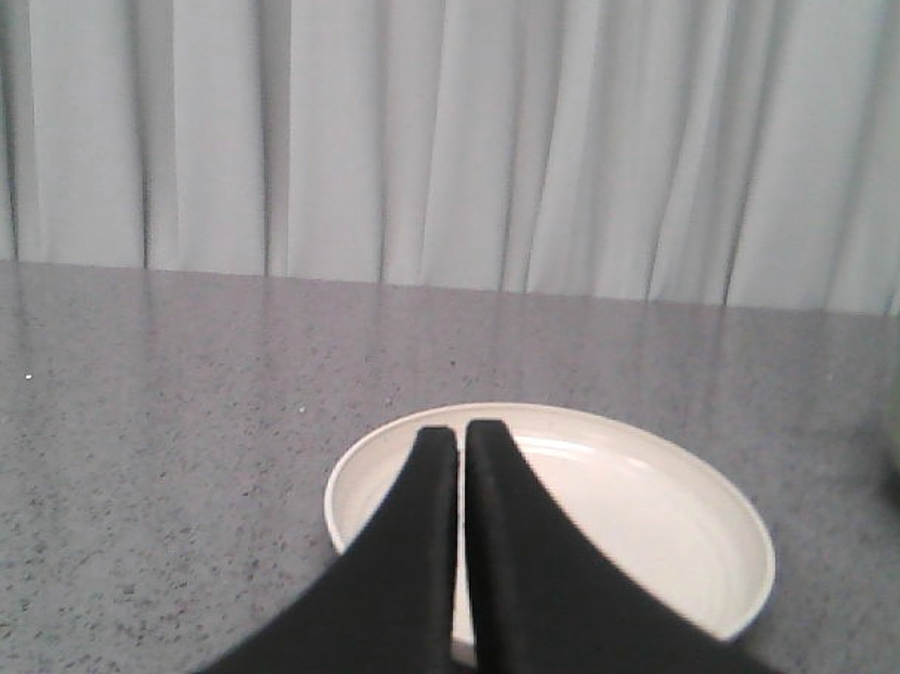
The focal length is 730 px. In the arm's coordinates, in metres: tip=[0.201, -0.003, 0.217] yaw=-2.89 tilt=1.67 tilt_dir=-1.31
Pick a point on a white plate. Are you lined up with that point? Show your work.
White plate: at (657, 509)
Spot straight below the gripper: below the picture
Offset right in the picture ≈ 0.117 m
Offset up in the picture ≈ 0.216 m
Picture right, in the arm's axes = (cos(yaw), sin(yaw)) = (cos(-2.89), sin(-2.89)) = (-0.969, -0.249)
Picture up, in the arm's axes = (-sin(yaw), cos(yaw)) = (0.249, -0.969)
Move = offset right * picture right + offset up * picture up = 0.117 * (-0.969, -0.249) + 0.216 * (0.249, -0.969) = (-0.060, -0.238) m
New position = tip + move = (0.201, -0.003) + (-0.060, -0.238) = (0.141, -0.241) m
Length of the move = sqrt((-0.060)^2 + (-0.238)^2) = 0.245 m
Lined up (within 0.02 m)? 0.245 >= 0.02, so no
